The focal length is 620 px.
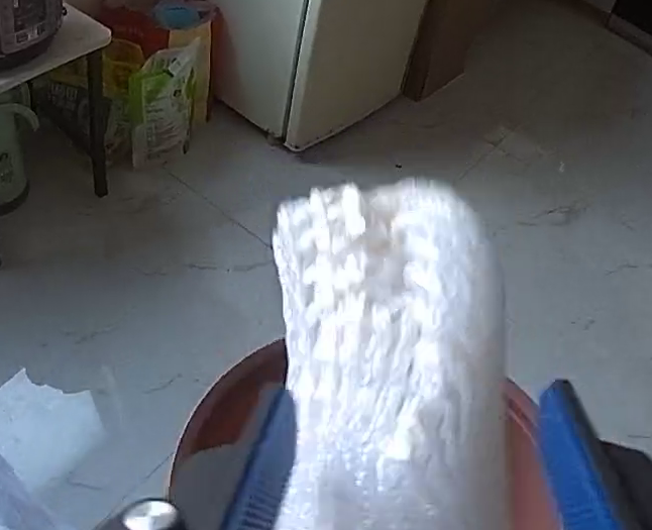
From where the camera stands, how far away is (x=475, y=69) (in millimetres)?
2110

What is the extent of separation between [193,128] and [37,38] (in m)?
0.630

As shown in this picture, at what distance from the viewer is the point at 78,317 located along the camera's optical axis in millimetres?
1201

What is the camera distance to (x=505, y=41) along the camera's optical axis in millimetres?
2302

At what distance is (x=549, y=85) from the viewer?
2142 millimetres

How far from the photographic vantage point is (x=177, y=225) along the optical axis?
1.406m

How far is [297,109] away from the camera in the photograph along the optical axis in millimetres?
1501

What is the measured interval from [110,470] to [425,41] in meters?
1.421

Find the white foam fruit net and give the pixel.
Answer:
(394, 427)

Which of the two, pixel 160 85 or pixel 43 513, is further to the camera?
pixel 160 85

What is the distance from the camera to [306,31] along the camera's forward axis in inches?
53.06

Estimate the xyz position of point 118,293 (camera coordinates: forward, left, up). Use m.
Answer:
(1.257, 0.437, -0.060)

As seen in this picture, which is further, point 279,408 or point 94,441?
point 94,441

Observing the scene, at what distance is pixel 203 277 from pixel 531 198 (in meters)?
0.933

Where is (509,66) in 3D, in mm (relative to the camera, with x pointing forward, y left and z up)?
(2171, -672, 747)

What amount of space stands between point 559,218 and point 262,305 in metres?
0.871

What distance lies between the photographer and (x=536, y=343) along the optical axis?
133.2 cm

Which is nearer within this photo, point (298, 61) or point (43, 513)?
point (43, 513)
